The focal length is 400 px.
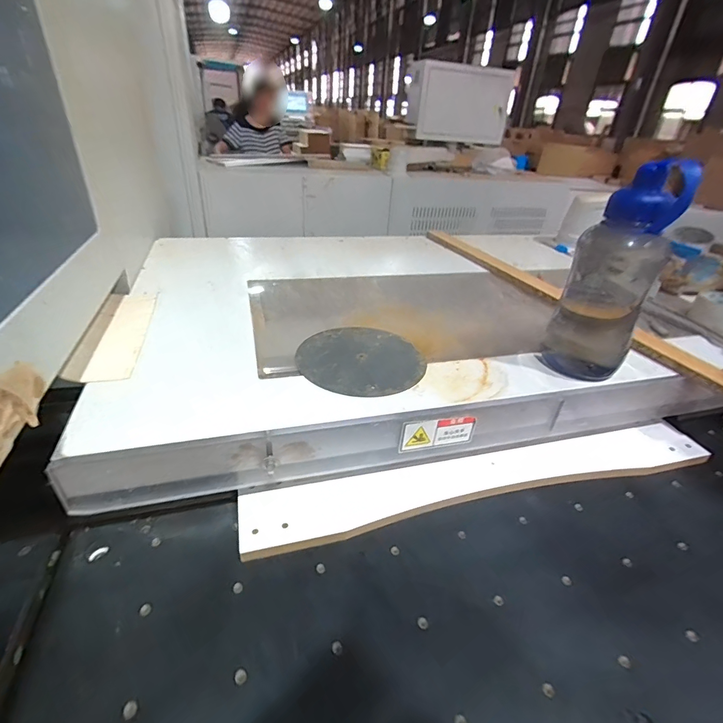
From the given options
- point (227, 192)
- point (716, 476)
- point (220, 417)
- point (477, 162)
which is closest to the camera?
point (220, 417)

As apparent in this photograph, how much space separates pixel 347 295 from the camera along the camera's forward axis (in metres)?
0.76

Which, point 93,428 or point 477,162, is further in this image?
point 477,162

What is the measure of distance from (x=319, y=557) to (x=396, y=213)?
211.8 cm

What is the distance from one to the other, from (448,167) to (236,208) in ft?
4.31

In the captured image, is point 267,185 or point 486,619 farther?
point 267,185

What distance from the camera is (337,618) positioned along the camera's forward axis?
377 mm

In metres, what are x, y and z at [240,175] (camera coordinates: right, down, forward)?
(-0.597, -0.915, 1.970)

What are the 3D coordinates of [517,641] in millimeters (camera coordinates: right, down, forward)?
(145, 261, 372)

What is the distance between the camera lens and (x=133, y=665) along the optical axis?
33.7cm

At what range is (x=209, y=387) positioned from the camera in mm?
497

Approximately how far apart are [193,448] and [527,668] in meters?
0.38

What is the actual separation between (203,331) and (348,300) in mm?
262

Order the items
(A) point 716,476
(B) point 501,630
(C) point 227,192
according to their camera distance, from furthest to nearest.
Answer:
(C) point 227,192
(A) point 716,476
(B) point 501,630

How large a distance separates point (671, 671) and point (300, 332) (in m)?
0.56

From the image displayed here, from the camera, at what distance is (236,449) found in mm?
434

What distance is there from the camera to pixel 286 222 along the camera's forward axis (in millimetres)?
2159

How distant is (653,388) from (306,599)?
54.2cm

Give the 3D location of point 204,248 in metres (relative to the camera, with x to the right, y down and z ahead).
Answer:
(-0.355, -0.255, 0.904)

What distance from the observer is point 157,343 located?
0.56 meters

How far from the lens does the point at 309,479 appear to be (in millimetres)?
487

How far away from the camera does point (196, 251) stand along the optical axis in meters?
0.89

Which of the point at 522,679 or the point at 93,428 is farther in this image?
the point at 93,428
